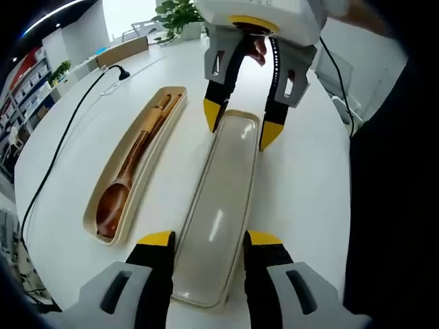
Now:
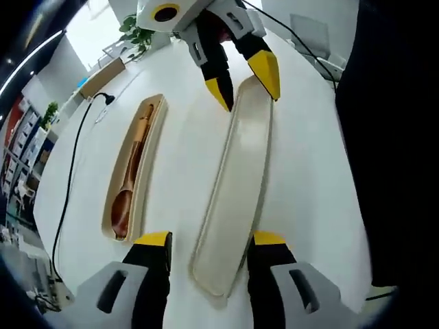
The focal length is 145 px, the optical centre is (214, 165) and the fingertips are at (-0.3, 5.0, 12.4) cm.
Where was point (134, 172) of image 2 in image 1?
[135, 165]
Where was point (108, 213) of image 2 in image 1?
[94, 204]
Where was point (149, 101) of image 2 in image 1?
[168, 90]
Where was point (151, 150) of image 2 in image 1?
[159, 146]
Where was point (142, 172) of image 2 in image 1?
[145, 169]
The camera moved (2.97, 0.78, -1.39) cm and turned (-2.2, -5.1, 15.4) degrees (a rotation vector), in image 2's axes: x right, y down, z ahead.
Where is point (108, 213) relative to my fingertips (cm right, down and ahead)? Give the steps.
Match in image 1: (94, 204)
Lens distortion: too large to triangulate
Depth ≈ 13.6 cm
Right of the camera ≈ -13.2 cm
Down from the camera ≈ 5.9 cm
Offset = (right, down, depth) - fingertips = (-13.2, 5.9, 13.6) - (-0.3, 5.0, 12.4) = (-12.9, 0.9, 1.2) cm
If I closed now, would that point be between the fingertips? no
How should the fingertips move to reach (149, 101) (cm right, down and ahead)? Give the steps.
Match in image 1: (168, 90)
Lens distortion: too large to triangulate
Depth ≈ 23.3 cm
Right of the camera ≈ -12.2 cm
Down from the camera ≈ -12.1 cm
Offset = (right, down, depth) - fingertips = (-12.2, -12.1, 23.3) - (-0.3, 5.0, 12.4) = (-11.9, -17.1, 10.9) cm
If I closed now, would that point be between the fingertips? no
